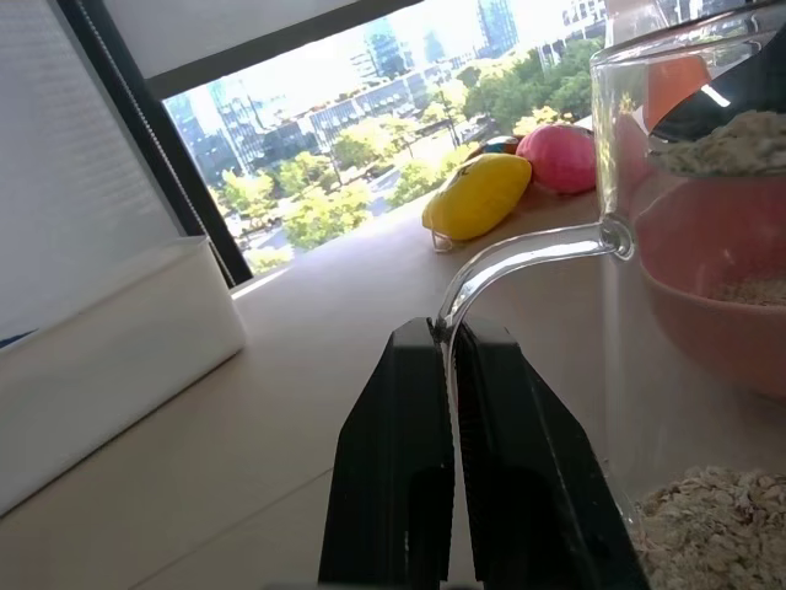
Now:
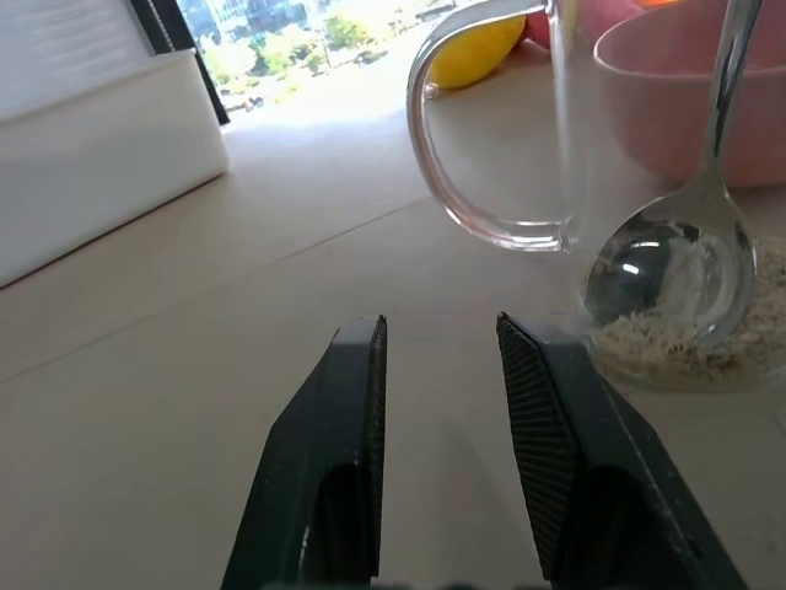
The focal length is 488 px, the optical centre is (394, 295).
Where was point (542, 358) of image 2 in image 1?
on the gripper
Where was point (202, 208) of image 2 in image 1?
[220, 392]
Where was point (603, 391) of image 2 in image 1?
on the gripper
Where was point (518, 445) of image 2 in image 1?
on the gripper
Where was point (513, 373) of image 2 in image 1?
on the gripper
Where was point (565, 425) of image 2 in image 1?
on the gripper
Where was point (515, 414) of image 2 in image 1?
on the gripper
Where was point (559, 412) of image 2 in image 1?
on the gripper
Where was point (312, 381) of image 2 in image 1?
on the gripper
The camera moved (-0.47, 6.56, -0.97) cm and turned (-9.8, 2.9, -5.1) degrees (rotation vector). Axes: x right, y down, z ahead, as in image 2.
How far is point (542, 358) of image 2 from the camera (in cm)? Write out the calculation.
Same point in image 1: it moves with the camera, so can't triangulate
Depth ≈ 7.6 cm
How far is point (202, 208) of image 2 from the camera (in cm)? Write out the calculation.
Same point in image 1: (220, 392)
Lens distortion: small
With the camera's turn undone = (220, 392) rotated by (9.8, -2.9, 5.1) degrees = (190, 292)
Shift in y = 292 - 208 = 84 px
Pixels from centre = 292 - 295 = -3 px
Depth = (focal length · move down - pixels from centre · move ahead) / shift = (488 · 6.56 - (-3) · (-0.97)) / 84 = (3201.28 - 2.91) / 84 = 3198.37 / 84 = 38.1 cm
